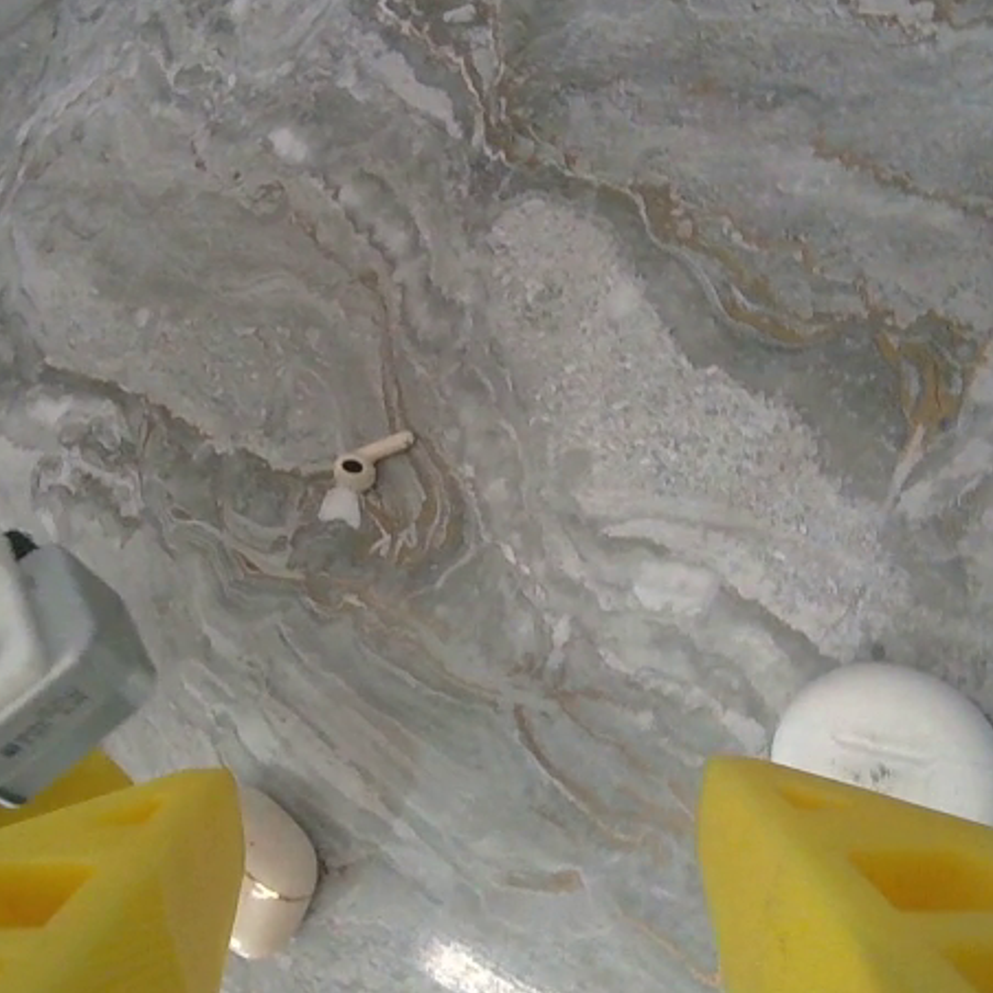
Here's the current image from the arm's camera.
Q1. If something struck the white puck on its right as seen in the photo, would the white puck move toward the edge or the middle of the frame?
A1. the middle

Q2. Suppose the white puck and the earbud at pixel (359, 473) trade spots. Would the white puck then be the one farther right in the image?
A2. no

Q3. Scanning the photo from top to bottom, do you reach the earbud at pixel (359, 473) before the white puck?
A3. yes

Q4. Pulled directly away from the camera, would the earbud at pixel (359, 473) lead the way ahead of the white puck?
A4. yes

